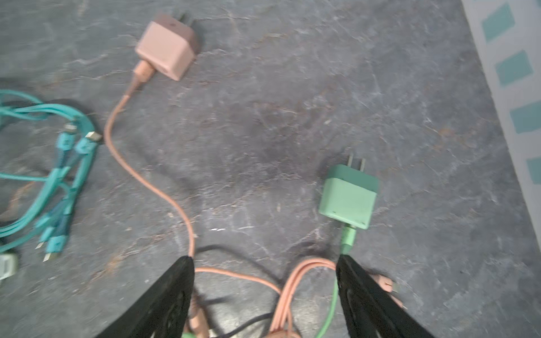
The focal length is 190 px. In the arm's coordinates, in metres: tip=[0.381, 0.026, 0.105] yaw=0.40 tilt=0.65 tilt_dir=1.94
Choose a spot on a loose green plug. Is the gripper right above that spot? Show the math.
Loose green plug: at (348, 196)
Spot straight below the gripper: (261, 235)
Offset right in the picture ≈ 0.077 m
Offset up in the picture ≈ 0.034 m
Picture right, in the arm's axes = (cos(yaw), sin(yaw)) = (cos(0.40), sin(0.40)) = (0.921, 0.389)
Picture up, in the arm's axes = (-sin(yaw), cos(yaw)) = (-0.389, 0.921)
Move = offset right × picture right + offset up × picture up = 0.077 × (0.921, 0.389) + 0.034 × (-0.389, 0.921) = (0.058, 0.061) m
New position = tip + move = (0.381, 0.026) + (0.058, 0.061) = (0.439, 0.087) m
Distance to move = √(0.058² + 0.061²) = 0.084 m
Lined up (within 0.02 m)? 0.084 ≥ 0.02, so no
